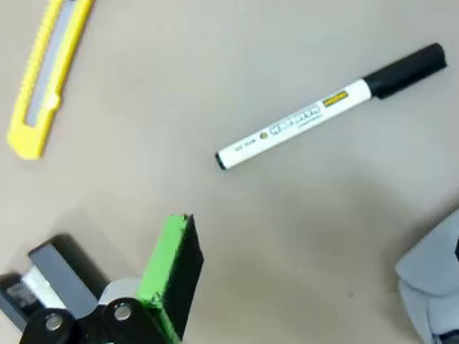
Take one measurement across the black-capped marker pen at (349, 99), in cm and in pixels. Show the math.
True size ~ 13.7 cm
Edges: (220, 164), (442, 53)
Size in the image = sqrt((442 - 220)**2 + (164 - 53)**2) = 248 px
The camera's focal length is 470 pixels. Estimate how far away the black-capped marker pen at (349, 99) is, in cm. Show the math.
Depth = focal length * true size / size in the image = 470 * 13.7 / 248 = 26.0 cm
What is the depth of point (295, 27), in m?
0.256
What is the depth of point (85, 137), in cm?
23.7
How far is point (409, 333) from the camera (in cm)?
24.7
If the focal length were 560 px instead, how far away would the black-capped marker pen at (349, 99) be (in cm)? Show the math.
Depth = focal length * true size / size in the image = 560 * 13.7 / 248 = 30.9 cm
